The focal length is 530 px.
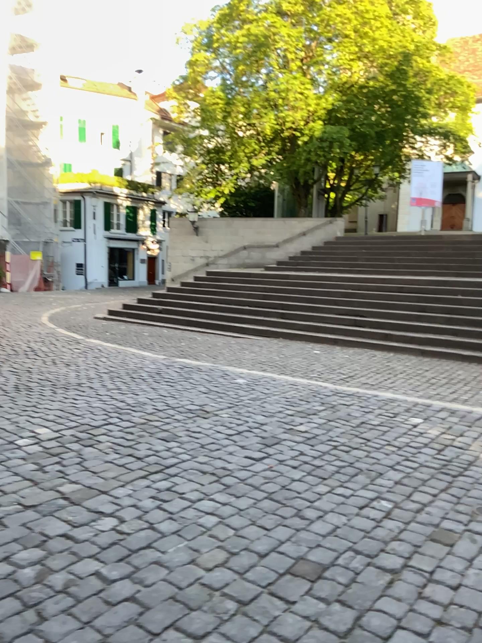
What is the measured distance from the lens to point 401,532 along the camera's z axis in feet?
8.84

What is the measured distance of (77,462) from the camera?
3535 millimetres

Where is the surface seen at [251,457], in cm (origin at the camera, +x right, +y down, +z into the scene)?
(8, 101, 376)

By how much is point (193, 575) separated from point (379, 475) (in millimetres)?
1694

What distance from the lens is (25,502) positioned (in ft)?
9.47

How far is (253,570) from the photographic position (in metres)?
2.29

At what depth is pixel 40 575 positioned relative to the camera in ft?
7.15

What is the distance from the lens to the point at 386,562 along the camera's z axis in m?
2.38

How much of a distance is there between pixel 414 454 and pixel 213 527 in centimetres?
194

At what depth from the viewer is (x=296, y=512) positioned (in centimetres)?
288

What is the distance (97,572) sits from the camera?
7.27ft

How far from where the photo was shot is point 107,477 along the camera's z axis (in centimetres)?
328

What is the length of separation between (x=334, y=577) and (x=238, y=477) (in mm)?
1183

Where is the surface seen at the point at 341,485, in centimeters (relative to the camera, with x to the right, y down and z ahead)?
(63, 105, 331)

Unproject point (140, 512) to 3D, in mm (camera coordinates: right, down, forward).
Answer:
(-523, 1040, 2807)
